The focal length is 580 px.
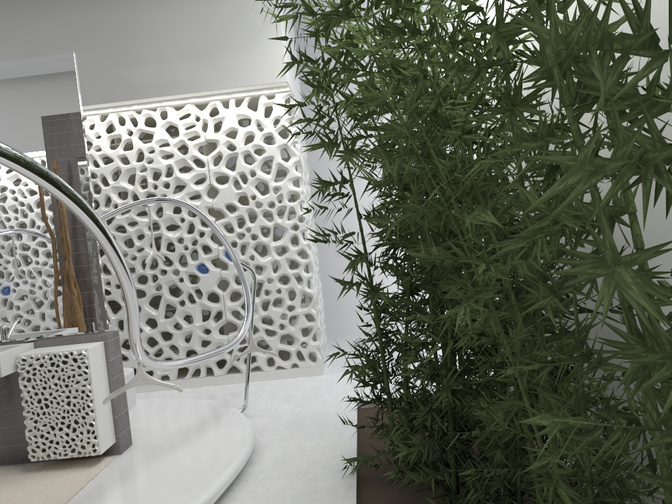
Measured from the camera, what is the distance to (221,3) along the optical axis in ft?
19.3

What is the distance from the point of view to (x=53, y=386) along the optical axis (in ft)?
12.5

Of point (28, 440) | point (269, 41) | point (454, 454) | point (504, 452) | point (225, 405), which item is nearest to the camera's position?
point (504, 452)

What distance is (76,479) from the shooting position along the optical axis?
3.67m

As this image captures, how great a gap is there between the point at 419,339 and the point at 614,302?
984 millimetres

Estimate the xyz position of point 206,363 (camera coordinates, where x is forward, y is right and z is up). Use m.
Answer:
(6.44, -1.43, -1.24)

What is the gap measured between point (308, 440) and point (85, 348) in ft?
5.68

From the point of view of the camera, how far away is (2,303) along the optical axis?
4.20 metres

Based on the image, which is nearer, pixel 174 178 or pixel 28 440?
pixel 28 440

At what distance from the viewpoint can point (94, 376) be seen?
3.86 metres

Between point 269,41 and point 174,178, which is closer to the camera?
point 269,41

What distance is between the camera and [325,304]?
864 centimetres

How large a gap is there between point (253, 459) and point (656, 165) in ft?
12.2

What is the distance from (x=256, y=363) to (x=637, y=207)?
15.8 ft

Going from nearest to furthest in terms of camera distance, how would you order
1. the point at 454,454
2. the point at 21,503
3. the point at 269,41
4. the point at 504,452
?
the point at 504,452, the point at 454,454, the point at 21,503, the point at 269,41

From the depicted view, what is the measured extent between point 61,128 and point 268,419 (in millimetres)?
2832

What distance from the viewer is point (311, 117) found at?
855 centimetres

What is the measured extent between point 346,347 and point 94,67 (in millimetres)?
4492

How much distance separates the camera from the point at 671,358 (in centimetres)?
100

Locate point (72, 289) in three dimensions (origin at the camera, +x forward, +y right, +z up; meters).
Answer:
(4.17, -1.89, -0.27)

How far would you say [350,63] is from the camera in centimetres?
252

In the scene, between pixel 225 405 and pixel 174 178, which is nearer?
pixel 225 405

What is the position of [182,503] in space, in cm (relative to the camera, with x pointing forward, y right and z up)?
(319, -84, -138)
